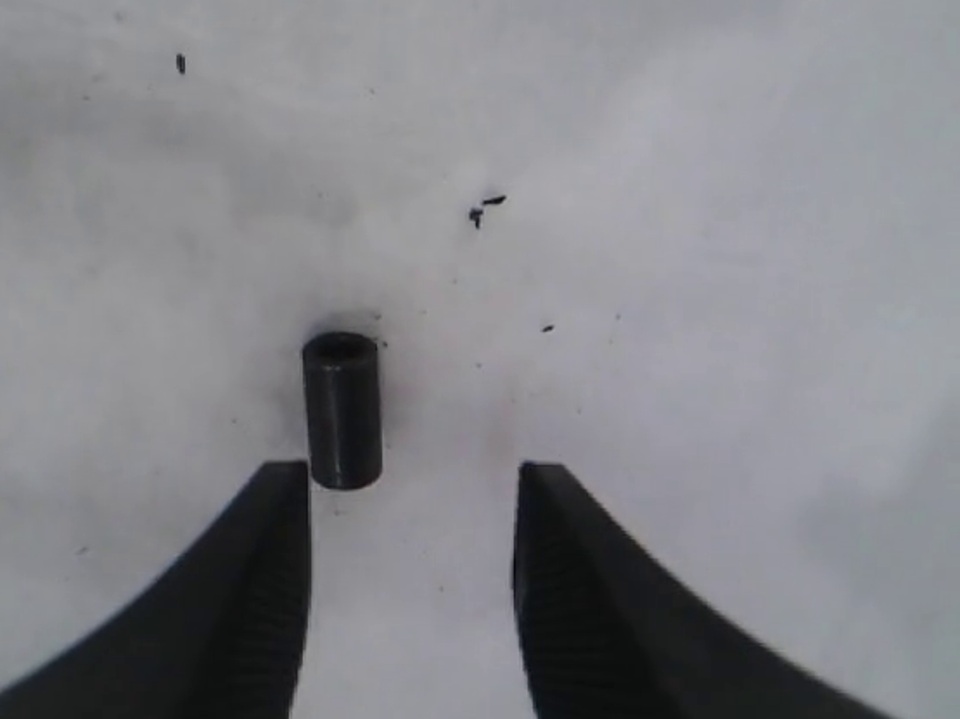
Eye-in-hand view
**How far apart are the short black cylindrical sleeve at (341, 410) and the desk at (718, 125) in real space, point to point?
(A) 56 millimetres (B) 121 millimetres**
(B)

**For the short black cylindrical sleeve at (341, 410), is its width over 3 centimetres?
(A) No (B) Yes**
(A)

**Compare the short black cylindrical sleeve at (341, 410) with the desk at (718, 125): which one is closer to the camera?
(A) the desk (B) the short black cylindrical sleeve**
(B)

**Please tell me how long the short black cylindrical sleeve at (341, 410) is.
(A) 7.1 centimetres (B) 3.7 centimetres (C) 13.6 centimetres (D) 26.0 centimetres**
(B)

